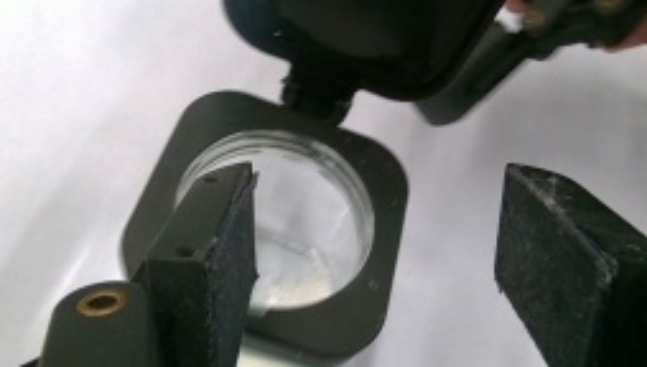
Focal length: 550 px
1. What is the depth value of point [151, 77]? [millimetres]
270
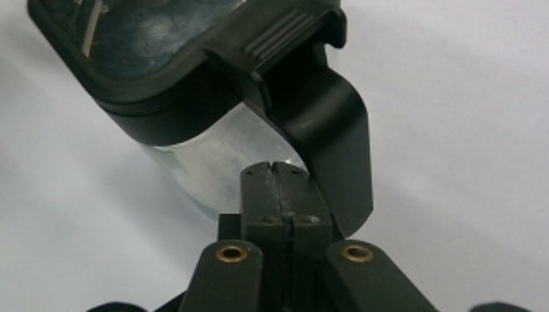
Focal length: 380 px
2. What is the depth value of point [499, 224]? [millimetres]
136
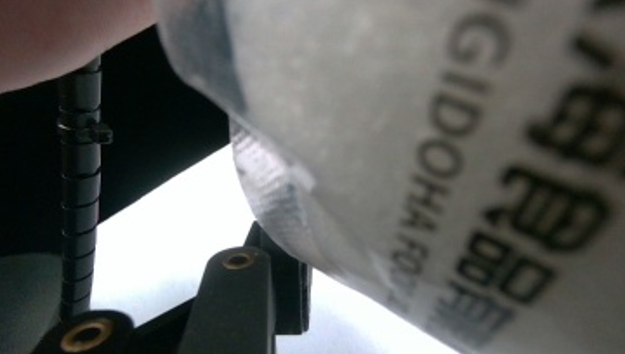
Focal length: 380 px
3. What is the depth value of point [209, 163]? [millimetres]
372
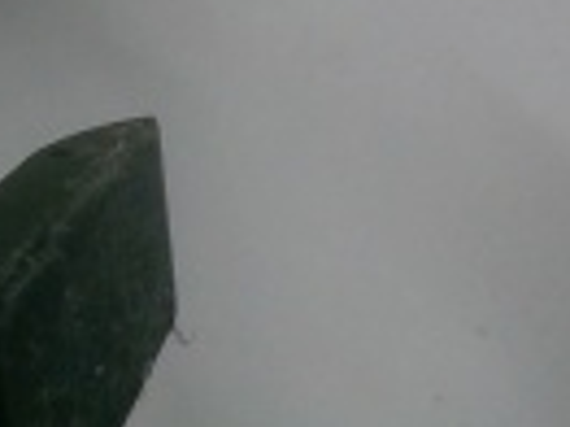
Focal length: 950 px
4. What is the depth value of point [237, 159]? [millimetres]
199
